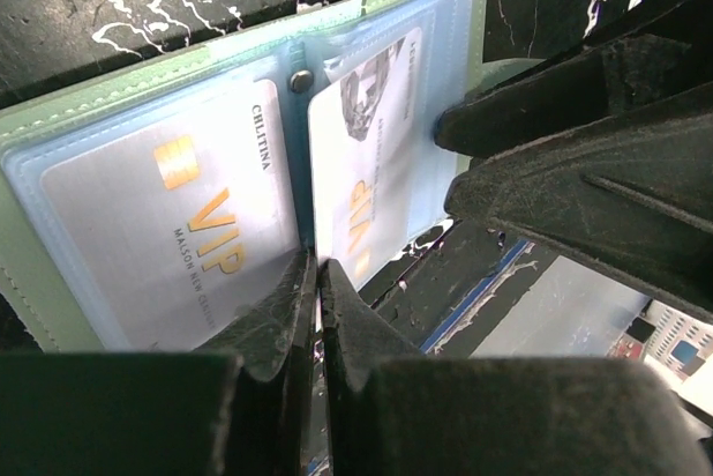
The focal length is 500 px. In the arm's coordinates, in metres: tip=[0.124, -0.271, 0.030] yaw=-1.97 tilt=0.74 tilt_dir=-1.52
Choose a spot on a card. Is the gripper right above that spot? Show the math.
Card: at (172, 215)
Going straight down, the gripper lands at: (284, 237)
Error right in the picture: about -0.039 m
Error up in the picture: about 0.030 m
Picture right, in the arm's axes = (cos(yaw), sin(yaw)) = (cos(-1.97), sin(-1.97)) = (-0.389, -0.921)
Picture up, in the arm's axes = (-sin(yaw), cos(yaw)) = (0.921, -0.389)
Move = error right * picture right + error up * picture up = -0.039 * (-0.389, -0.921) + 0.030 * (0.921, -0.389) = (0.043, 0.024) m
Goal = tip + move = (0.124, -0.271) + (0.043, 0.024) = (0.167, -0.247) m
Length of the move = sqrt(0.043^2 + 0.024^2) = 0.049 m
Lined up (within 0.02 m)? 0.049 >= 0.02, so no
